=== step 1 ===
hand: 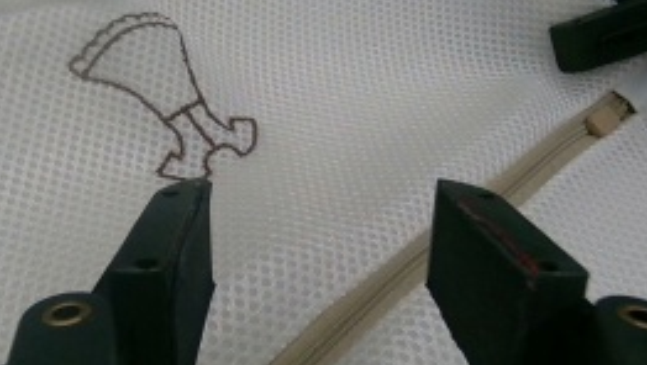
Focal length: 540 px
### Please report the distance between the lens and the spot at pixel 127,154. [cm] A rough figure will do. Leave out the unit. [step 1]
20

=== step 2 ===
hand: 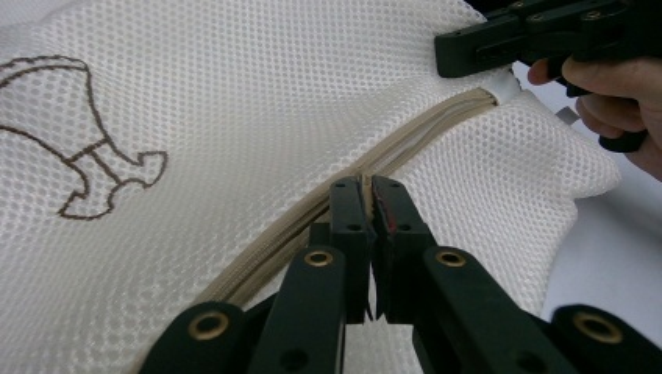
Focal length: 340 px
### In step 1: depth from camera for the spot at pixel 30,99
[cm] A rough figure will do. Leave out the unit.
20

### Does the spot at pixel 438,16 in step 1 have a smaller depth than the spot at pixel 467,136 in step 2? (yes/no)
no

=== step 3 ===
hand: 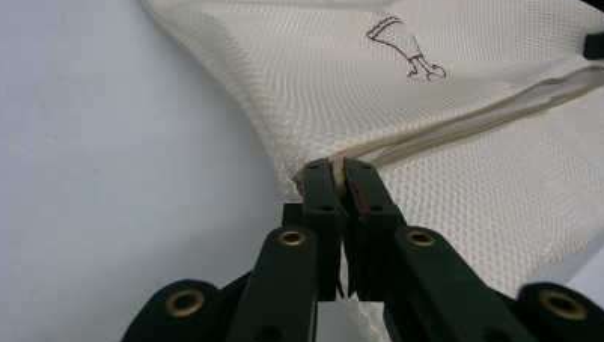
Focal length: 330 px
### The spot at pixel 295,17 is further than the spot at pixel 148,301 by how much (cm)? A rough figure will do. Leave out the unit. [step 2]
10

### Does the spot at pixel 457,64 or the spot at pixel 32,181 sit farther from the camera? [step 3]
spot at pixel 457,64

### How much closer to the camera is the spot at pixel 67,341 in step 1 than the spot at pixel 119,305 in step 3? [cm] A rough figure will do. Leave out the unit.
8

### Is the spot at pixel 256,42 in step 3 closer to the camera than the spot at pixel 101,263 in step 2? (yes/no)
no

